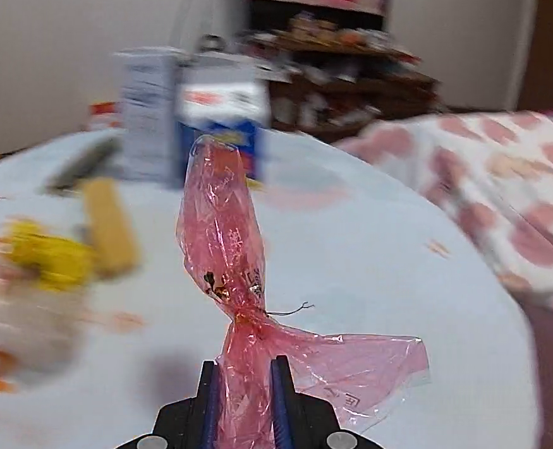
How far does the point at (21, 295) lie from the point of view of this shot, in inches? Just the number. 7.7
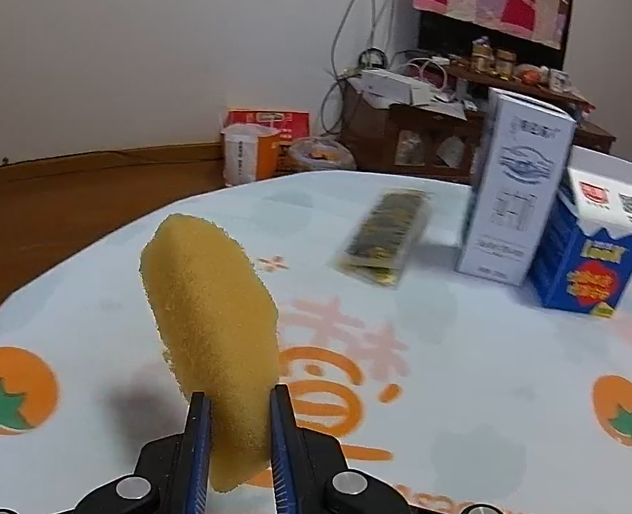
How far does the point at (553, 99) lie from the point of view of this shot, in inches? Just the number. 75.4
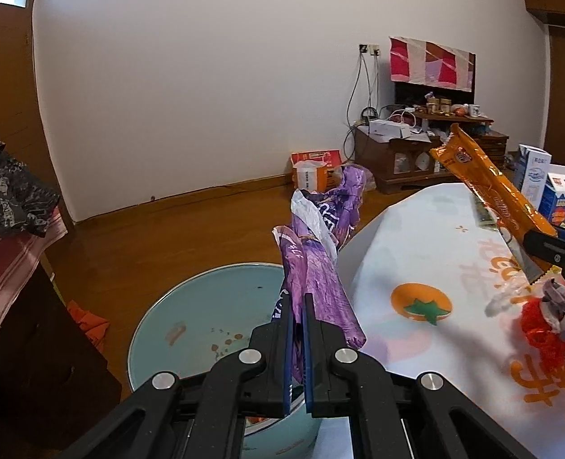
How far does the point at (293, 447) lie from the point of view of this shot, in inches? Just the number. 9.7
